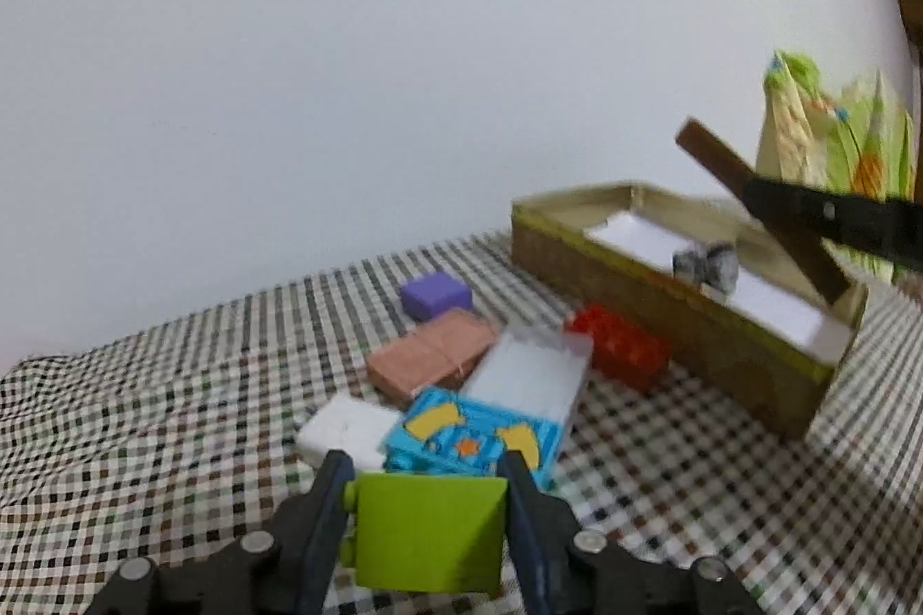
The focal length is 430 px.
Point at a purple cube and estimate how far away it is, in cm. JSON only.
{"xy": [429, 296], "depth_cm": 28.2}
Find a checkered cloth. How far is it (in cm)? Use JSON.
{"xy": [153, 442], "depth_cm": 21.2}
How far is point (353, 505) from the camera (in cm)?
10.8
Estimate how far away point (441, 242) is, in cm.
40.6
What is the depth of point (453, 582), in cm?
9.8
